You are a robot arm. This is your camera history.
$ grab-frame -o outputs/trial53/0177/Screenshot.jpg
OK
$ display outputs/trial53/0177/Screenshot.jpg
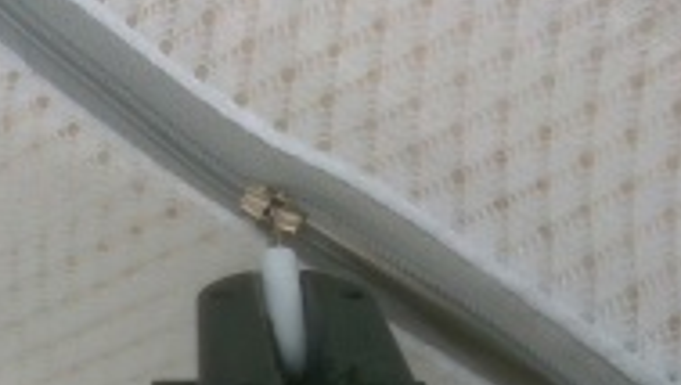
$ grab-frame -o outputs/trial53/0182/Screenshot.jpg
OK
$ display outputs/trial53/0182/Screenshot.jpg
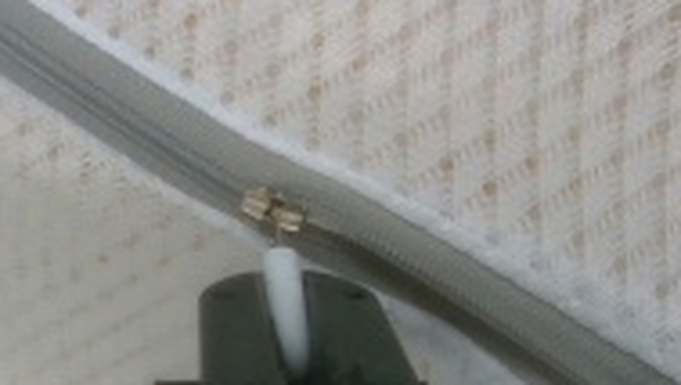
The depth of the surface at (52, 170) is 155 mm.
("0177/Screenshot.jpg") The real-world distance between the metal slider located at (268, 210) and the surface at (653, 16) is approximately 73 mm.
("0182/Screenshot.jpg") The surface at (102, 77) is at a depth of 155 mm.
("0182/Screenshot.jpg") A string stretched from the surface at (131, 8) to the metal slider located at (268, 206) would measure 51 mm.
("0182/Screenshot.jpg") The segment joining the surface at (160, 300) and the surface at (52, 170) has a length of 35 mm.
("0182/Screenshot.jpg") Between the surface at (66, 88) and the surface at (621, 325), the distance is 112 mm.
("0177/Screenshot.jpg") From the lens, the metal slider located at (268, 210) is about 137 mm away.
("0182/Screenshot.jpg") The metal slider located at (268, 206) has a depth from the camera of 139 mm.
